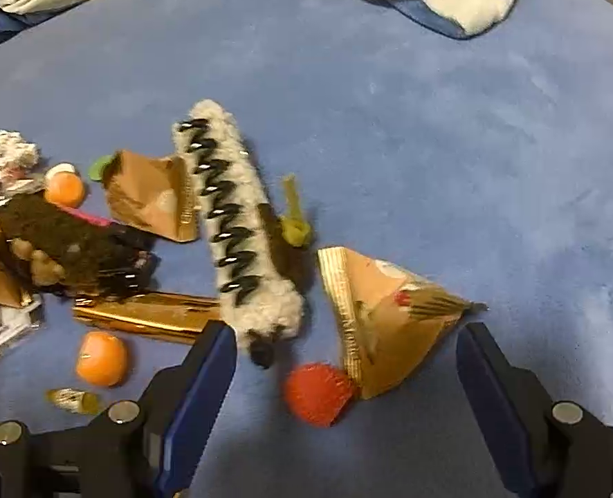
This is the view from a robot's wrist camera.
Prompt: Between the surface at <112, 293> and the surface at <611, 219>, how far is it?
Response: About 23.3cm

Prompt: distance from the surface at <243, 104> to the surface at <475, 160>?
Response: About 14.7cm

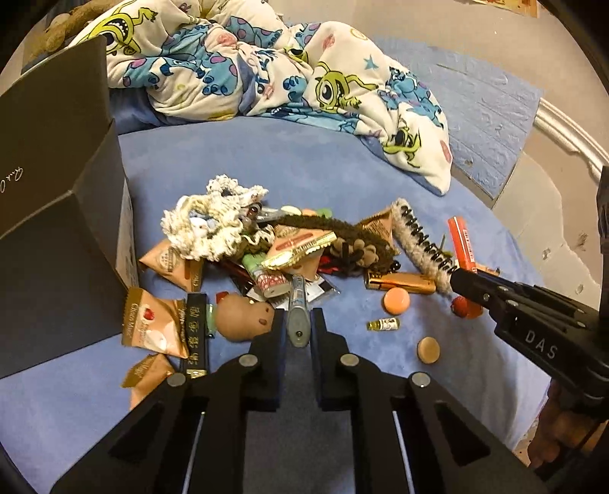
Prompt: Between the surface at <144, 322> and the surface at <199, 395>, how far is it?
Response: About 10.3cm

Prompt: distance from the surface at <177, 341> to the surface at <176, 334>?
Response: About 0.5cm

